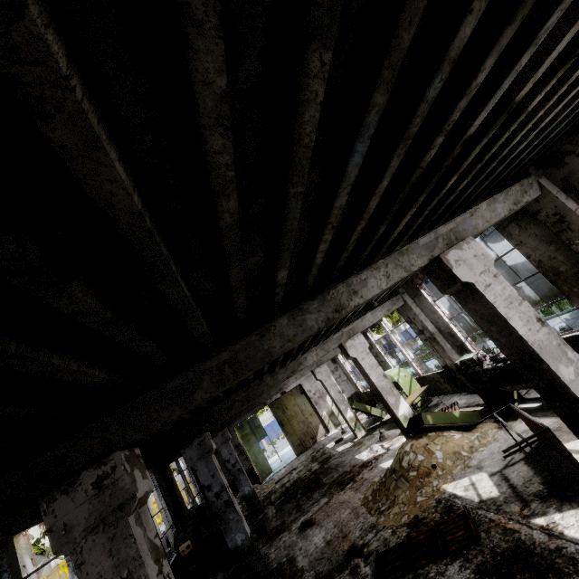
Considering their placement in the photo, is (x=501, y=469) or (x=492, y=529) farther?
(x=501, y=469)

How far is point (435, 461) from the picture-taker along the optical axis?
23.3 ft

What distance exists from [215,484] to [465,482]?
6.30 m

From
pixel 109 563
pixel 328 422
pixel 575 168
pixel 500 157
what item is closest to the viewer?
pixel 109 563

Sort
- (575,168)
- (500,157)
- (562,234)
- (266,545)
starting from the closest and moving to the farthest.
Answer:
(500,157), (575,168), (562,234), (266,545)

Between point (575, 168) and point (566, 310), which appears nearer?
point (575, 168)

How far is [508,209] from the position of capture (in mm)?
5520

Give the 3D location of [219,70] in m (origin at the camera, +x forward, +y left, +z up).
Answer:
(1.10, 0.27, 0.83)

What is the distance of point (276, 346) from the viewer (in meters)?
3.97

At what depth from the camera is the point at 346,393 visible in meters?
21.3

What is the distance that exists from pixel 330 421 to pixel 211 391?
19.0 meters

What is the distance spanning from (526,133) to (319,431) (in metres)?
20.4

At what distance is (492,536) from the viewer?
451cm

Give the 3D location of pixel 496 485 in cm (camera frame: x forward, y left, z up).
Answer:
(548, -391, -371)

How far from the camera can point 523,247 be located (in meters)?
6.86

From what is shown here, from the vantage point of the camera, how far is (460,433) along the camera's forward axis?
7.68 meters

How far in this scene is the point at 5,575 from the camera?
5059 millimetres

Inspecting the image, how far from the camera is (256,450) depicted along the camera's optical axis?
66.0ft

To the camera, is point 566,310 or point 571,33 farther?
point 566,310

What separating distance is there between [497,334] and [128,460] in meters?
5.50

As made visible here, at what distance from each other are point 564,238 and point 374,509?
25.0ft

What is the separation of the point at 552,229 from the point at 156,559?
8.52 m

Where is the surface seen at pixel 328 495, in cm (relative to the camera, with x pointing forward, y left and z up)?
(1007, -137, -716)
